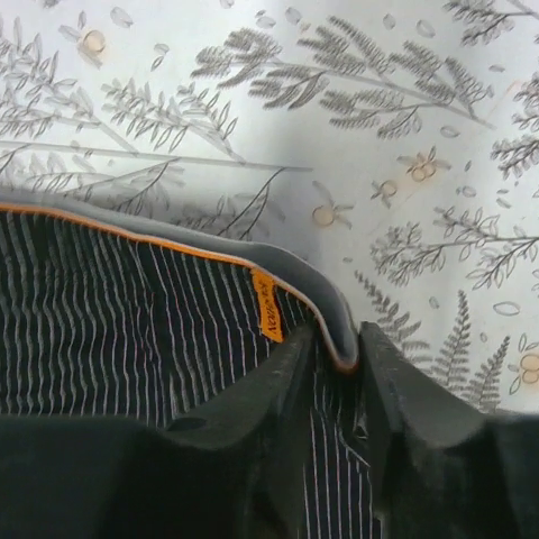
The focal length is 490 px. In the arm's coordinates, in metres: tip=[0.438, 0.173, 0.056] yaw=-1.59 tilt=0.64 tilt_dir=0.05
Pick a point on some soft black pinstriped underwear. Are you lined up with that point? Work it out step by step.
Soft black pinstriped underwear: pixel (48, 305)
Where the gripper would land if lowered straight down: (338, 323)
Offset right in the picture: about -0.125 m
Offset up in the picture: about -0.007 m, after correcting for the viewing angle (in raw pixels, the point is above the landing spot)
Picture right, in the arm's axes = (cos(yaw), sin(yaw)) = (cos(-1.59), sin(-1.59)) = (-0.019, -1.000)
Picture up, in the arm's axes = (-sin(yaw), cos(yaw)) = (1.000, -0.019)
Move = offset right * picture right + offset up * picture up = -0.125 * (-0.019, -1.000) + (-0.007) * (1.000, -0.019) = (-0.005, 0.125) m
New position = tip + move = (0.438, 0.173) + (-0.005, 0.125) = (0.433, 0.298) m
Length of the move = sqrt((-0.005)^2 + 0.125^2) = 0.125 m
Lined up (within 0.02 m)? 0.125 >= 0.02, so no
